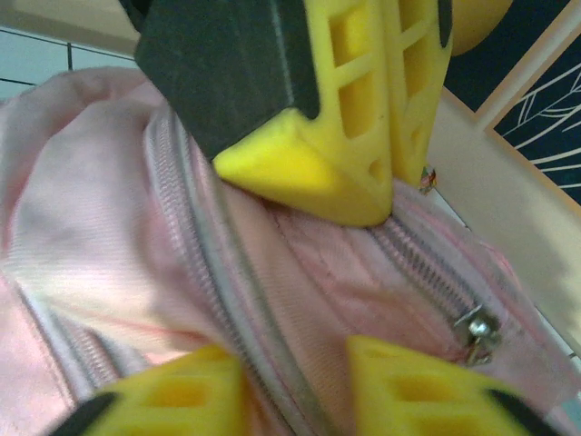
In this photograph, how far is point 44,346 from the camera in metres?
0.09

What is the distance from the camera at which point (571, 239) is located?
45.3cm

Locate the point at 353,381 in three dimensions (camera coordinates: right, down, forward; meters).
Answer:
(0.013, 0.033, 0.074)

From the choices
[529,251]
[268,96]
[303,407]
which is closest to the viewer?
[268,96]

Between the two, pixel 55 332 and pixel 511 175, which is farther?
pixel 511 175

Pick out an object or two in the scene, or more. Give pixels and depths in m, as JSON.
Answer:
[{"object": "fabric", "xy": [299, 301], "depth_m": 0.081}]

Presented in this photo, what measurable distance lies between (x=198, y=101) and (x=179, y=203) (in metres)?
0.02

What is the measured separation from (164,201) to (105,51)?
0.47 metres

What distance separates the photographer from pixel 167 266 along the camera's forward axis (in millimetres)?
78

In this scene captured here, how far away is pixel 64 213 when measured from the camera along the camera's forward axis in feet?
0.27

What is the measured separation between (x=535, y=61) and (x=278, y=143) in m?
0.59

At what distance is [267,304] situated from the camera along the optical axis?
3.02 inches

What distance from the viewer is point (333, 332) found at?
0.275ft

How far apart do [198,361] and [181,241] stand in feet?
0.09

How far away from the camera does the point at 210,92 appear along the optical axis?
64 millimetres

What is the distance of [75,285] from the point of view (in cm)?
7.7

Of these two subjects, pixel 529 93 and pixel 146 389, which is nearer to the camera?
pixel 146 389

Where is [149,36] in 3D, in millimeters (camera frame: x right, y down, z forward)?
(-27, -35, 68)
